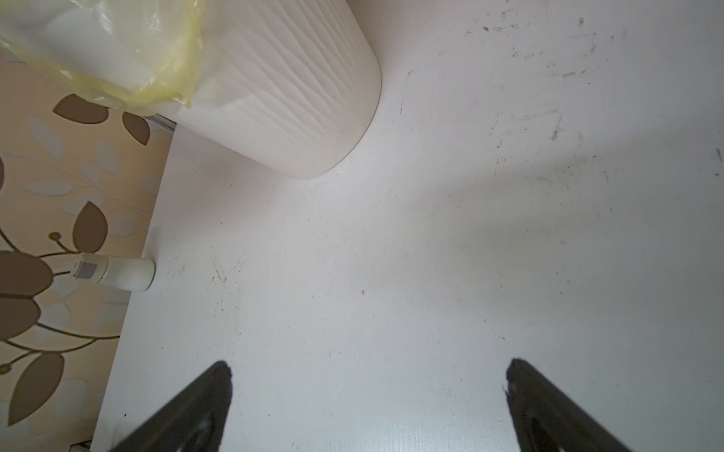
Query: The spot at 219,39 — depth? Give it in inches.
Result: 8.5
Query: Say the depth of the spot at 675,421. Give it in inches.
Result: 6.4
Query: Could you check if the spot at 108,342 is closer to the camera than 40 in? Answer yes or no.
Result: Yes
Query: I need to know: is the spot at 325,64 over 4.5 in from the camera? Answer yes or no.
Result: Yes
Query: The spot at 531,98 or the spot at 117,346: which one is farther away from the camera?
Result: spot at 117,346
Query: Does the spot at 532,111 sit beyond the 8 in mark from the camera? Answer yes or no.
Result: Yes
